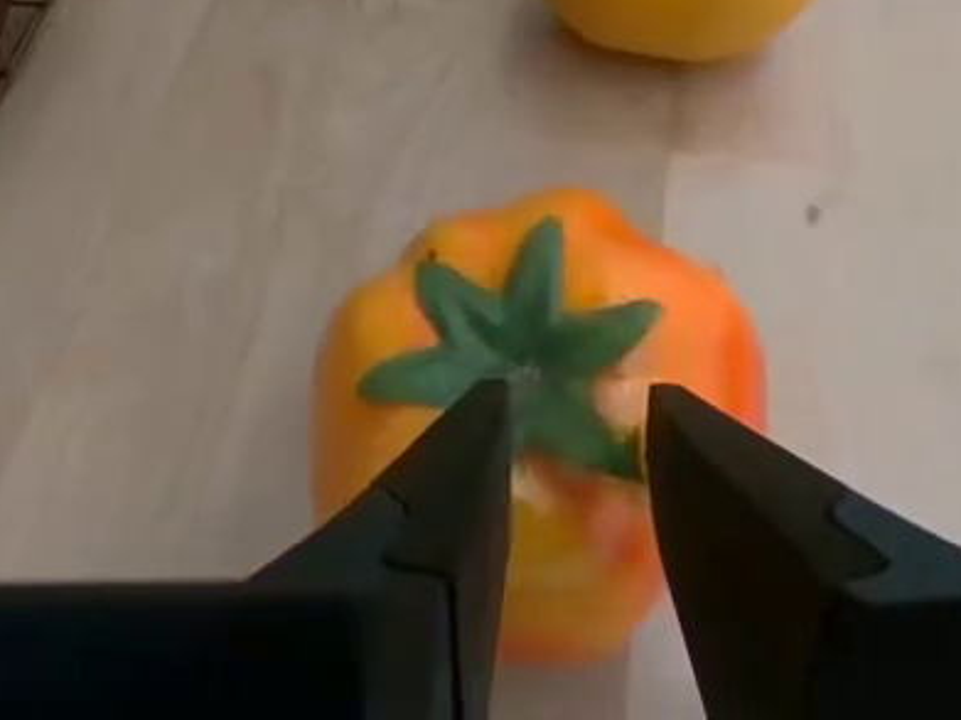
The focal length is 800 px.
Prompt: Along the gripper's forward direction, how far do the fingertips have left to the green calyx at (517, 337) in cm?
Response: 1.4 cm

Prompt: Operator question: how far should I jog the arm left/right and up/down to center on the green calyx at (517, 337) in cm?
Response: 1.0 cm left / 0.6 cm up

